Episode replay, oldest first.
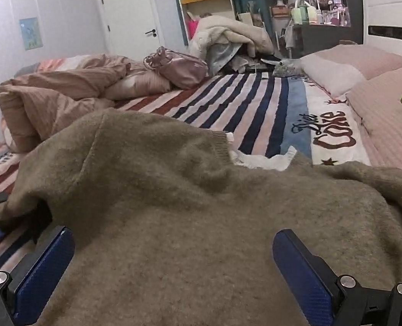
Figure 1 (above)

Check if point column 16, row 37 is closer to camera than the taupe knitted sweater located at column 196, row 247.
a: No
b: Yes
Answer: a: No
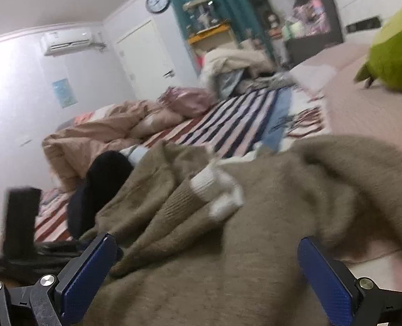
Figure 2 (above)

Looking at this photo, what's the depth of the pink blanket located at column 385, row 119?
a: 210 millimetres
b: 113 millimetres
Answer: a: 210 millimetres
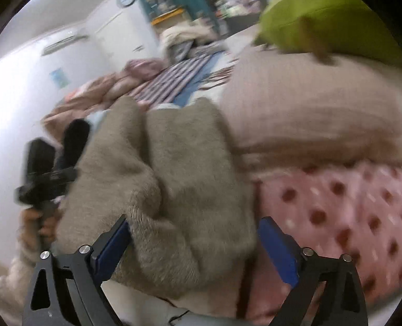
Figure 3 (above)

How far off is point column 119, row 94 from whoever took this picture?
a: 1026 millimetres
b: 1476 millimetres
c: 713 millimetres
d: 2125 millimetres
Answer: a: 1026 millimetres
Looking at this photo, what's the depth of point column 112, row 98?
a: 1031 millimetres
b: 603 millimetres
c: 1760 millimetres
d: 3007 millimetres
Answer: a: 1031 millimetres
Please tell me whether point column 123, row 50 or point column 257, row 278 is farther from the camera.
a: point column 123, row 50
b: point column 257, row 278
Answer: a: point column 123, row 50
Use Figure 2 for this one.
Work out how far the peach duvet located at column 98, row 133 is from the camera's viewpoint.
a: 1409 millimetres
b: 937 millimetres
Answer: b: 937 millimetres
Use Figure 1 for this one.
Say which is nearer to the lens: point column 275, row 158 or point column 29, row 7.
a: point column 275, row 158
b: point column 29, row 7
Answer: a: point column 275, row 158
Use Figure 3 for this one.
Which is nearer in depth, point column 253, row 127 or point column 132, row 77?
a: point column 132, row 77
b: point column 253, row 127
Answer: b: point column 253, row 127
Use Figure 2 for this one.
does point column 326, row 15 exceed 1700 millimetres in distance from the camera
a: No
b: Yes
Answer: a: No
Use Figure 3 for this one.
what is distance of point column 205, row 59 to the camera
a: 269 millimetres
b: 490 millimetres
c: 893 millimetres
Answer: c: 893 millimetres
